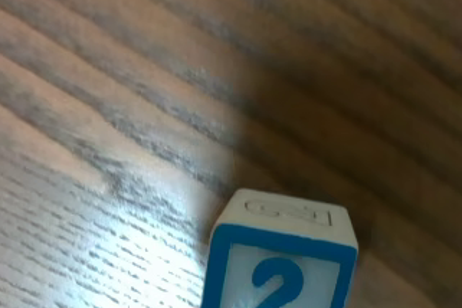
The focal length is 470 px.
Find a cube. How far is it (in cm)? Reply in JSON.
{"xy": [284, 248], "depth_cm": 9.3}
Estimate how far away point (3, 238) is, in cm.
13.0
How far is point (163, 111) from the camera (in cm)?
11.8
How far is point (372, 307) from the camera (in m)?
0.130
